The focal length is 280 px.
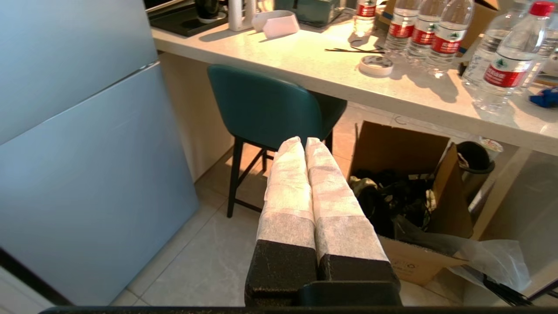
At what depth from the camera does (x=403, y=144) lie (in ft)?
4.180

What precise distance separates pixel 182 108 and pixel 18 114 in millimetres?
562

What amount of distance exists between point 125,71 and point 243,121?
0.359 m

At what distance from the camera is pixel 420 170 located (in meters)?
1.323

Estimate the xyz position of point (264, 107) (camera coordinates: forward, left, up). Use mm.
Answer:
(806, 44, 141)

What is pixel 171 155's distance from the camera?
3.497 feet

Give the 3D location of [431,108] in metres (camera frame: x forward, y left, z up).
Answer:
(0.613, -0.329, 0.106)

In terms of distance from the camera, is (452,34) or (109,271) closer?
(452,34)

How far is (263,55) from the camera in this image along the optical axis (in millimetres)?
794

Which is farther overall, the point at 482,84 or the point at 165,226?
the point at 165,226

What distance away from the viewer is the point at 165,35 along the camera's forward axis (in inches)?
35.07

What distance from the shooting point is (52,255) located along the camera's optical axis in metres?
0.784

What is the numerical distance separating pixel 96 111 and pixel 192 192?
58.1cm

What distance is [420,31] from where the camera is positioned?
2.303 feet

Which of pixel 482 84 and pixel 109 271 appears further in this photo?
pixel 109 271

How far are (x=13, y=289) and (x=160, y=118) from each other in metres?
0.642

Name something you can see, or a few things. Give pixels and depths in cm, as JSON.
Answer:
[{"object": "teal stool", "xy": [265, 105], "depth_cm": 79.4}, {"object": "pale counter", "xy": [314, 61], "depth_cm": 77.2}, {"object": "open cardboard box", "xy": [405, 183], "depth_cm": 127.8}]

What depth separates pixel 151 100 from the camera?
0.900 metres
